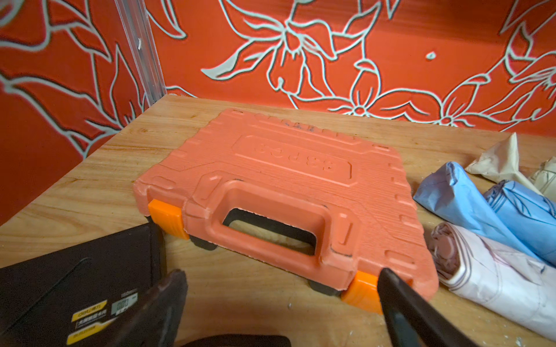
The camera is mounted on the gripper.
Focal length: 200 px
With an aperture of 35 cm, is the gripper too narrow for the orange tool case at (x=304, y=176)? Write 1 for yes and 0 for no. Answer: 0
What 3D move in camera directions (left/right, up/down, forward/back) takes the blue umbrella at (x=446, y=194) to the position of the orange tool case at (x=304, y=176)? Use cm. Roughly is fine. Count left and up and forward as positive. Answer: [17, 2, -3]
